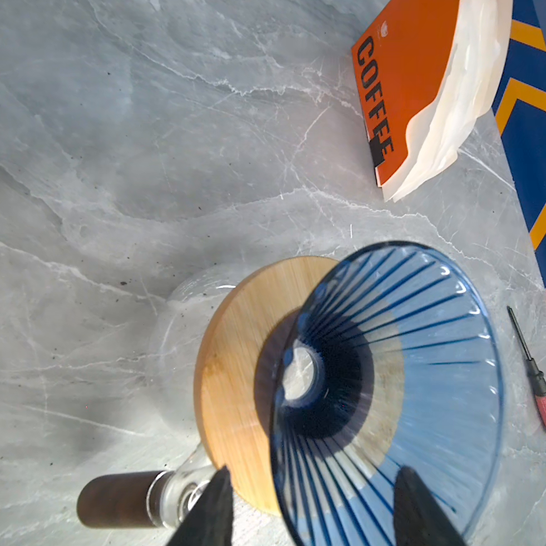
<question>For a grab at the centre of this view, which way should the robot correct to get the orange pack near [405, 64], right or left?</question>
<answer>right</answer>
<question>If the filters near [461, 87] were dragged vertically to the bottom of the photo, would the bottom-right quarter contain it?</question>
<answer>yes</answer>
